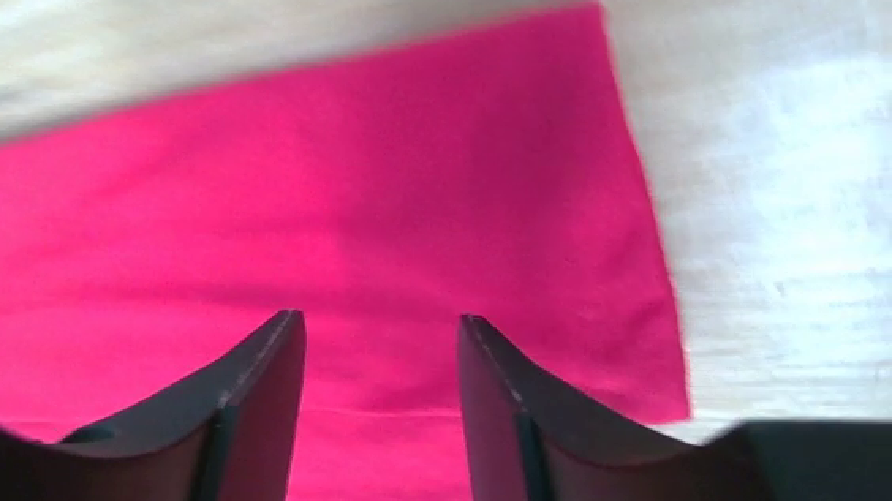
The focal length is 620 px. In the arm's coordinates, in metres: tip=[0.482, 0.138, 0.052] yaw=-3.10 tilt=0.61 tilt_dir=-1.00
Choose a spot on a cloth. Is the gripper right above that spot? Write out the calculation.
Cloth: at (388, 192)
Going straight down, the gripper lands at: (413, 283)
Gap right in the image ≈ -0.007 m
Gap up in the image ≈ 0.026 m
Image right, in the arm's axes = (cos(yaw), sin(yaw)) = (cos(-3.10), sin(-3.10)) = (-0.999, -0.042)
Image up, in the arm's axes = (-sin(yaw), cos(yaw)) = (0.042, -0.999)
Move = gap right · image right + gap up · image up = -0.007 · (-0.999, -0.042) + 0.026 · (0.042, -0.999) = (0.008, -0.026) m
Goal = tip + move = (0.482, 0.138) + (0.008, -0.026) = (0.490, 0.112) m
Distance to move = √(0.008² + (-0.026)²) = 0.027 m
Lined up (within 0.02 m)? 0.027 ≥ 0.02, so no
